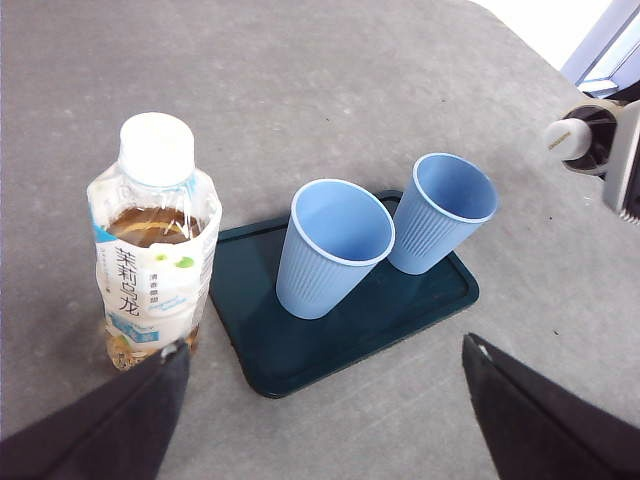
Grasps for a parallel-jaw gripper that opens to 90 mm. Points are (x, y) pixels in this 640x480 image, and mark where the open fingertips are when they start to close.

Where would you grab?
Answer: [[77, 172], [231, 190]]

